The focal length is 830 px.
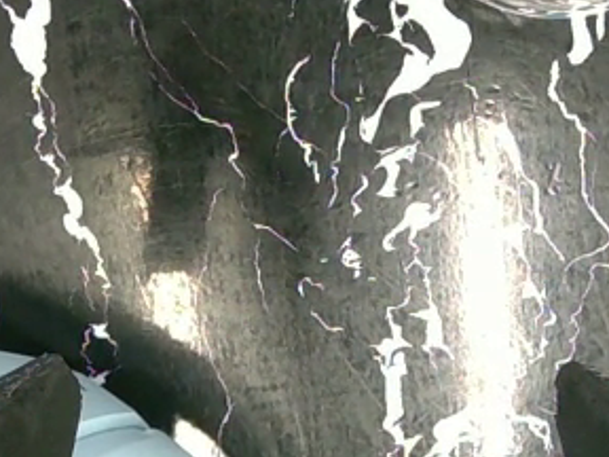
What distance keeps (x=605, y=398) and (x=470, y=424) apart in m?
0.174

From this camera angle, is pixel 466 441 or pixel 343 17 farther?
pixel 466 441

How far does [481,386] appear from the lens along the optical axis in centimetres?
29.0

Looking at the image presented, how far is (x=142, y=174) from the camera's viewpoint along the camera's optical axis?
0.893ft

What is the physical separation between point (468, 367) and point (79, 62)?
166 mm

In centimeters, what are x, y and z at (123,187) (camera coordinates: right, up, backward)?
(-5.9, 1.3, -27.3)

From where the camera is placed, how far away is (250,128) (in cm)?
27.1

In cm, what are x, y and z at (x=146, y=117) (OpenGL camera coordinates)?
(-5.0, 3.5, -26.9)

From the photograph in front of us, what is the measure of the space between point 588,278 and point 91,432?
0.173 m

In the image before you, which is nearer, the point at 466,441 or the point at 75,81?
the point at 75,81

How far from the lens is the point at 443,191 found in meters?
0.277

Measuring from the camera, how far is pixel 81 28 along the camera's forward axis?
0.264 meters

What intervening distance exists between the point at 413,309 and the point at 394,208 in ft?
0.119

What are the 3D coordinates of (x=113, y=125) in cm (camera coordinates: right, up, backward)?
(-6.1, 3.3, -26.9)

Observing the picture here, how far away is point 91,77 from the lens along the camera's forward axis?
0.266m

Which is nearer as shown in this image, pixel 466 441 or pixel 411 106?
pixel 411 106

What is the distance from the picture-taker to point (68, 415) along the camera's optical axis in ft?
0.471

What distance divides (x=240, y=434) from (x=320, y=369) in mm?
37

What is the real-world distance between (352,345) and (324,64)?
3.75 inches

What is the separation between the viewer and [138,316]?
280 millimetres

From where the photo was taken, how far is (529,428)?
11.54 inches
